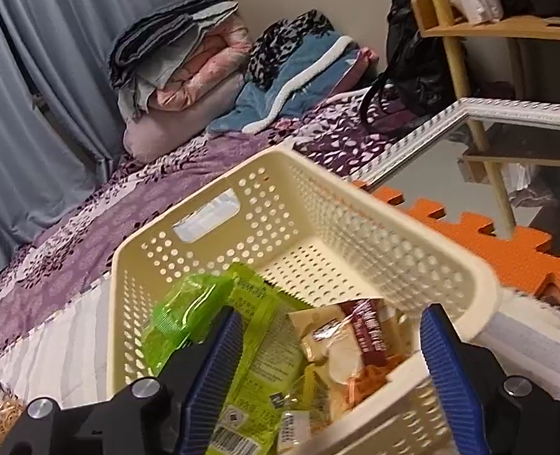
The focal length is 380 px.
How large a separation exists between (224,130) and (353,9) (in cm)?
59.6

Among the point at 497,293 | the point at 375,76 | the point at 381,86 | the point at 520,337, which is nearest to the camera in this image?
the point at 497,293

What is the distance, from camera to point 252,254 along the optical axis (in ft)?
1.29

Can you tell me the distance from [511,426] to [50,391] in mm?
517

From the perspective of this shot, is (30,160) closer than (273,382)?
No

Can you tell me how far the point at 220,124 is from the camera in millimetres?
1323

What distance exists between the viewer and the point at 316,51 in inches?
46.81

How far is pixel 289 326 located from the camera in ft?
0.80

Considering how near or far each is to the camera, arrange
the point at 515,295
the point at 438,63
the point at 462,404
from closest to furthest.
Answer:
the point at 462,404
the point at 515,295
the point at 438,63

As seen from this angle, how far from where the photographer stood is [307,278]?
354 mm

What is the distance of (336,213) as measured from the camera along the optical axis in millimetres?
285

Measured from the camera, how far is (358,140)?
0.82 m

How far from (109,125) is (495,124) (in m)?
1.62

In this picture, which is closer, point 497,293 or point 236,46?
point 497,293

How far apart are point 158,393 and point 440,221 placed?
0.32 m

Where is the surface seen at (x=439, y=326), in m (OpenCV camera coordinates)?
(0.044, 0.029, 0.099)

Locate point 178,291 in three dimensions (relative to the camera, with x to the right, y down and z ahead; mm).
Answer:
(-64, 40, 234)

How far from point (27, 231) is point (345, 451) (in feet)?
5.80

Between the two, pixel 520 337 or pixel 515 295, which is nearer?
pixel 520 337

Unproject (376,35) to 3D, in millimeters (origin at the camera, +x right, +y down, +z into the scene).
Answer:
(293, -610, 1077)

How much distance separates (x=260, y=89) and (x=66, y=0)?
109.4cm

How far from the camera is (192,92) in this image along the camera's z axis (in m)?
1.36

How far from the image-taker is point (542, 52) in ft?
2.06
